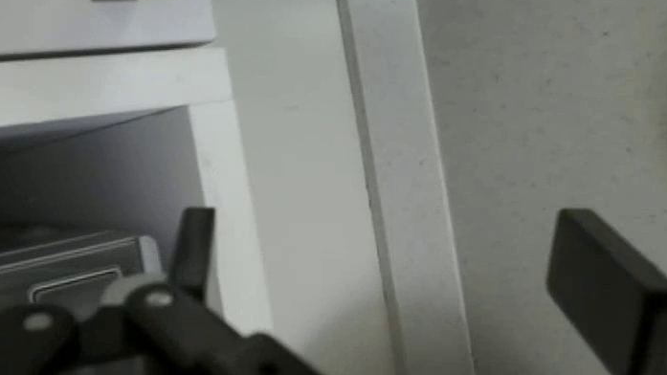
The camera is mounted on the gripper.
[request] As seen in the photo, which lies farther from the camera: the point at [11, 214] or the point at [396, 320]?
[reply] point at [396, 320]
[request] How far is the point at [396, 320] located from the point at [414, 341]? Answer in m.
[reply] 0.035
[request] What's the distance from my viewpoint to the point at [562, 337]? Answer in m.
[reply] 0.760
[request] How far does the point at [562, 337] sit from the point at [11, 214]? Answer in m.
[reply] 0.564
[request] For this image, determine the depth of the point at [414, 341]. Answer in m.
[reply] 0.811
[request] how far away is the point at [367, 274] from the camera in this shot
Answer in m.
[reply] 0.782
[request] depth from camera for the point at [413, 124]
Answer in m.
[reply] 0.820
